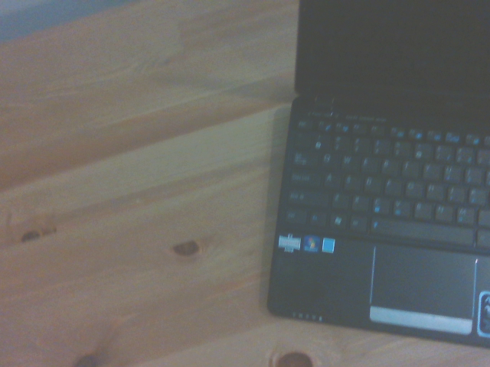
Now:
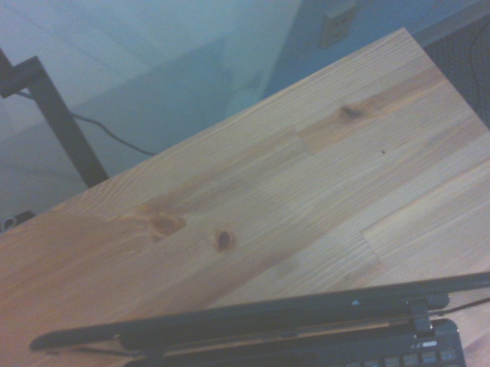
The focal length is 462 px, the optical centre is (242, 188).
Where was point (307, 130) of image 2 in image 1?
out of view
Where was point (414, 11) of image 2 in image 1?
out of view
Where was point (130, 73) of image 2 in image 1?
out of view
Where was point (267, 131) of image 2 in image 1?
out of view
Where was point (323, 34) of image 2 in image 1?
out of view
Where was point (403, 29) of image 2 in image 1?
out of view
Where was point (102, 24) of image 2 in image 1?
out of view
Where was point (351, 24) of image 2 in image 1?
out of view
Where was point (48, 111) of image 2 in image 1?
out of view
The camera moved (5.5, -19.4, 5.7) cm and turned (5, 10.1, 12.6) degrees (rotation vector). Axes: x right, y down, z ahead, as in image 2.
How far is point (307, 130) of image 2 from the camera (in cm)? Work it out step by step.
In image 1: out of view, so can't triangulate
Depth by eye ~ 49.7 cm
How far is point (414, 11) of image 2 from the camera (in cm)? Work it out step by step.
In image 1: out of view, so can't triangulate
Depth by eye ~ 120.4 cm
